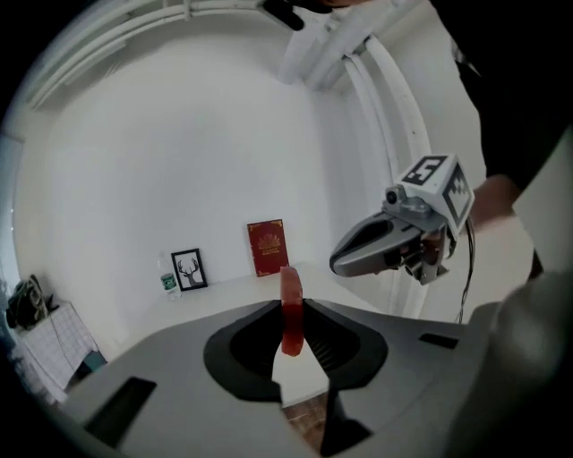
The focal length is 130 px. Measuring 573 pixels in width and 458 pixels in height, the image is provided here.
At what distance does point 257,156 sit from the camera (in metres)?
0.648

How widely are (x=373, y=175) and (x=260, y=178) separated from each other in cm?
73.1

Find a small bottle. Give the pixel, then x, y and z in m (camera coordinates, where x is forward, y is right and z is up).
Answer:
(168, 281), at (0.457, -0.524, -0.227)

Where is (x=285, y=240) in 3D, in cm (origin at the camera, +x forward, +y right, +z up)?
(72.9, -1.8, -5.7)

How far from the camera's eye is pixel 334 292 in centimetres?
44.4

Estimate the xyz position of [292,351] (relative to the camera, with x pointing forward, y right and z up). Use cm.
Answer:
(9.7, 0.3, -10.9)

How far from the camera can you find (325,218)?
0.793 m

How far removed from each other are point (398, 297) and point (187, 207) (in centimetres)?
114.1

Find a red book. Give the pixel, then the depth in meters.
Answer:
(266,249), 0.657 meters

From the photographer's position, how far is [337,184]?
801mm

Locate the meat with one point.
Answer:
[291, 291]

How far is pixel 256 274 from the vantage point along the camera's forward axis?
0.658 metres

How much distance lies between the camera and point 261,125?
63.8cm

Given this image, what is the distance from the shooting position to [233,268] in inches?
25.87

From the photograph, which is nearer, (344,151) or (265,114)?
(265,114)

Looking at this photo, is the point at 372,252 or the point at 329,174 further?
the point at 329,174

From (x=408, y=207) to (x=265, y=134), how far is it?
0.768 metres

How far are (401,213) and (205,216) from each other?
2.349ft

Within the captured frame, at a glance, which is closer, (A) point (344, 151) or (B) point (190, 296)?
(B) point (190, 296)

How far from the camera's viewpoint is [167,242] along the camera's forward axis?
54.7 cm
